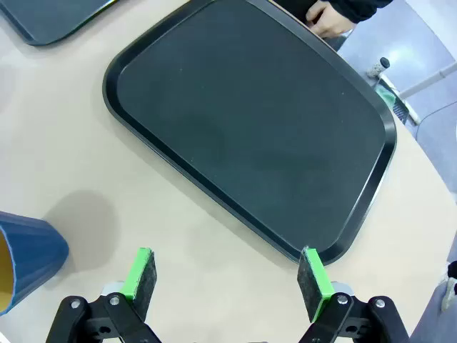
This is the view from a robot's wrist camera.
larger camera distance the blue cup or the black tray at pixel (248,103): The black tray
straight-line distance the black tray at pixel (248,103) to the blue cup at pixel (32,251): 259 millimeters
